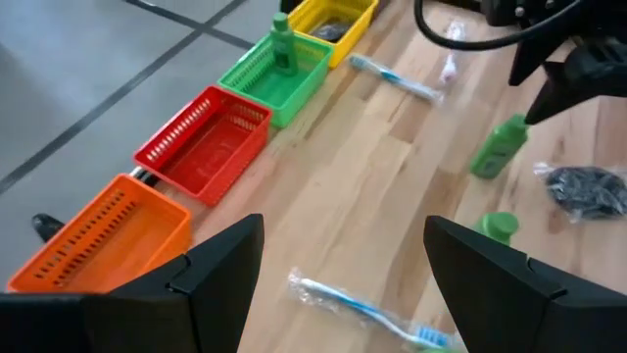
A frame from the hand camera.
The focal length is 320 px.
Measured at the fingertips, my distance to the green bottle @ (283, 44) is 446 millimetres.
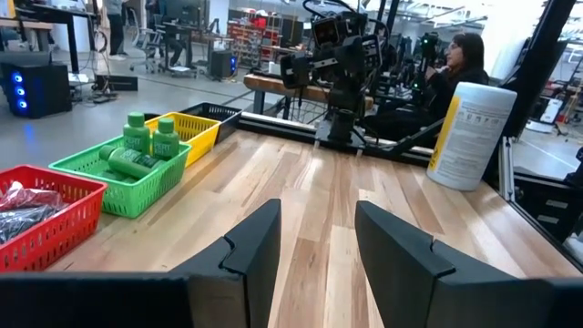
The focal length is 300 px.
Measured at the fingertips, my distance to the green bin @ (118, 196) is 321 millimetres.
